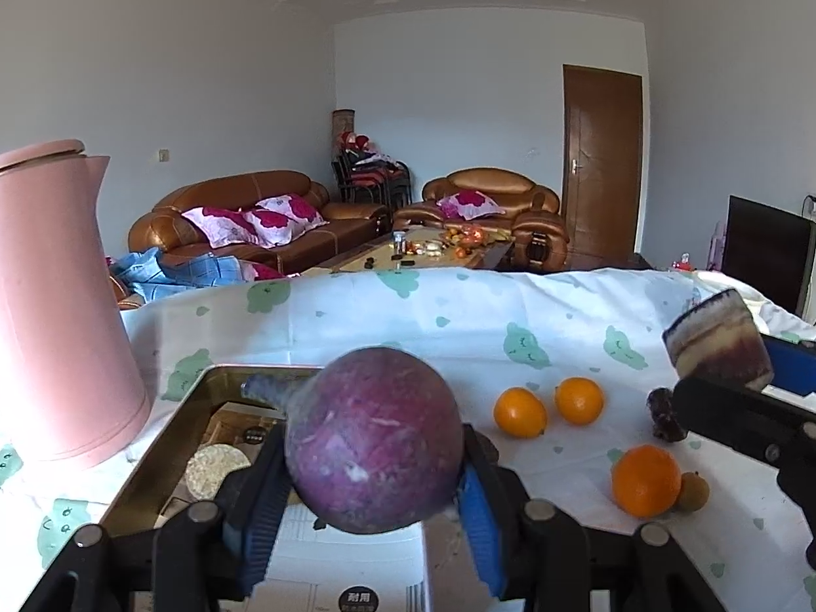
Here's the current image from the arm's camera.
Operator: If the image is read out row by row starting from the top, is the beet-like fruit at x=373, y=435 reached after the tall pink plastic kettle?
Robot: yes
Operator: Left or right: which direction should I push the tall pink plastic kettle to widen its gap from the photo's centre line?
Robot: left
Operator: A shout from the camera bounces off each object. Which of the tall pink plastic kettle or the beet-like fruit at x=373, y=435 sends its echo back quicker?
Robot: the beet-like fruit
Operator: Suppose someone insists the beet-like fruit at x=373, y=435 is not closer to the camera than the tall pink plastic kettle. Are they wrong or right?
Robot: wrong
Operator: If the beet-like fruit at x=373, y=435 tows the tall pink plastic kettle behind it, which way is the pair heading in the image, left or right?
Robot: right
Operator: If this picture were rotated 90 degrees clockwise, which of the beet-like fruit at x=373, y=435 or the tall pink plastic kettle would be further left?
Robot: the beet-like fruit
